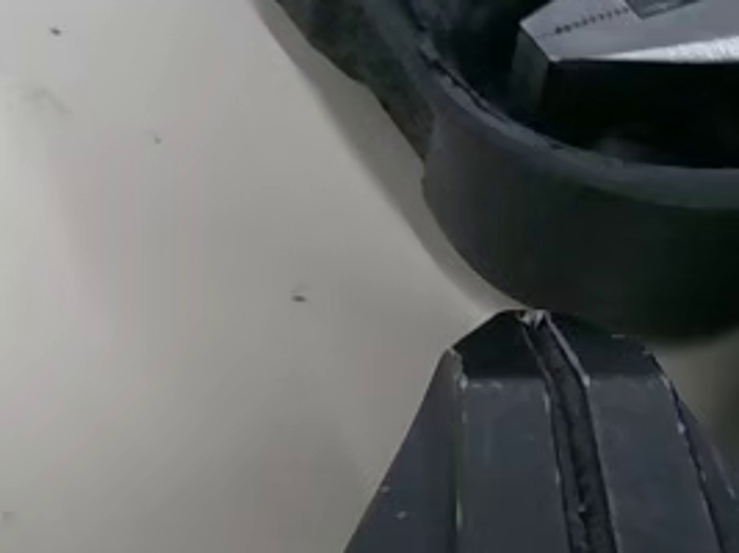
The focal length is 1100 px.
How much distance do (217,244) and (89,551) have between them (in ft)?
0.129

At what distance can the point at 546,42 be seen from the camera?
118 mm

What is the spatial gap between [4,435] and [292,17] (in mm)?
65

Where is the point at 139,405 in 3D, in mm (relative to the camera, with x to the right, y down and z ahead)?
(-24, 13, 116)

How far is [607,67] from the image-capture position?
0.116 m

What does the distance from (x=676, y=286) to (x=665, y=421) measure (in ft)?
0.109

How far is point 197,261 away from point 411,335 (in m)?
0.026

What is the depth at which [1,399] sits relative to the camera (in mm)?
116

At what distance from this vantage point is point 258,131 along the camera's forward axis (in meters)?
0.142

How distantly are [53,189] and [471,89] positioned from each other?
0.173ft

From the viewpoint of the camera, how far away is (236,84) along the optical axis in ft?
0.484

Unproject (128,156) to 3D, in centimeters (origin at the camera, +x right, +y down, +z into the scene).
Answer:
(-2.9, -1.5, 13.8)

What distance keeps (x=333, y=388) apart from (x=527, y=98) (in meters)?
0.038

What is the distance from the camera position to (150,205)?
5.24 inches

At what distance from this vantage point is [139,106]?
144 mm

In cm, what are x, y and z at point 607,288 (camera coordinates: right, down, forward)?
(2.4, 0.1, 11.1)

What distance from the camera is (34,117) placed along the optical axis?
14.2 centimetres

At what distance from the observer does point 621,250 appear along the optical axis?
105mm
